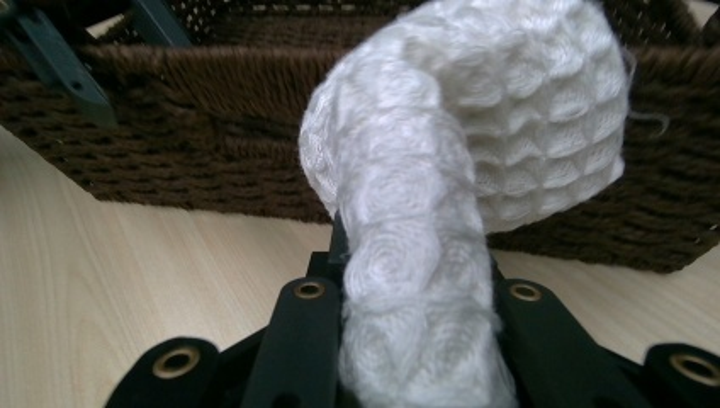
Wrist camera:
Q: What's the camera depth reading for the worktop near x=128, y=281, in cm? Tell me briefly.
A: Estimated at 22.5 cm.
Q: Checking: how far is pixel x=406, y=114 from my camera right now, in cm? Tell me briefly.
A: Roughly 7.2 cm from the viewpoint.
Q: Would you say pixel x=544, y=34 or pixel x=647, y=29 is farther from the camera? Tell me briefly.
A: Pixel x=647, y=29 lies farther out.
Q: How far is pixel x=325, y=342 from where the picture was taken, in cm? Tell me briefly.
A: I'd estimate 6.1 cm.
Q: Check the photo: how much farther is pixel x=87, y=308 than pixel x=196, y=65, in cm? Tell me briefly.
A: The gap is 7.9 cm.
